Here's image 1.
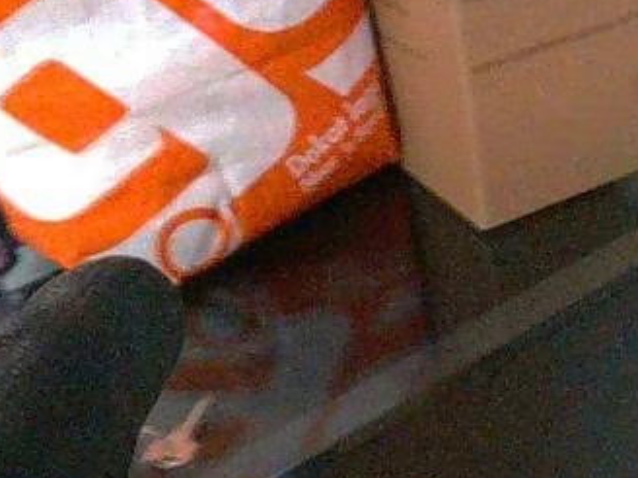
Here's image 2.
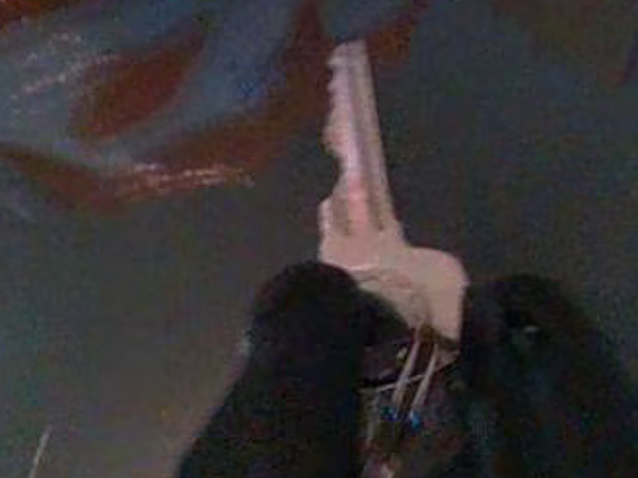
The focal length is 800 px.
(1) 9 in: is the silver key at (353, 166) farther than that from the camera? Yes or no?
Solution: no
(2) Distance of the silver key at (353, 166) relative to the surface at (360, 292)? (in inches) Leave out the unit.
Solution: 1.0
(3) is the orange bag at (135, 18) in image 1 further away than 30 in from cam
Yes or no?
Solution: no
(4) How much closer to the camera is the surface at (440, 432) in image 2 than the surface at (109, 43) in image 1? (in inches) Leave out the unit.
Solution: 16.0
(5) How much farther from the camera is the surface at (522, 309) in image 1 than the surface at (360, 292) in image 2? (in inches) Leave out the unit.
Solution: 15.8
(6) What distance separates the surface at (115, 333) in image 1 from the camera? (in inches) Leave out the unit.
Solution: 3.4
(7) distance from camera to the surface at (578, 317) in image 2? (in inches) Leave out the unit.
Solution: 3.4
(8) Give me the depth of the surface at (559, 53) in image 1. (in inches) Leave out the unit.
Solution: 20.1
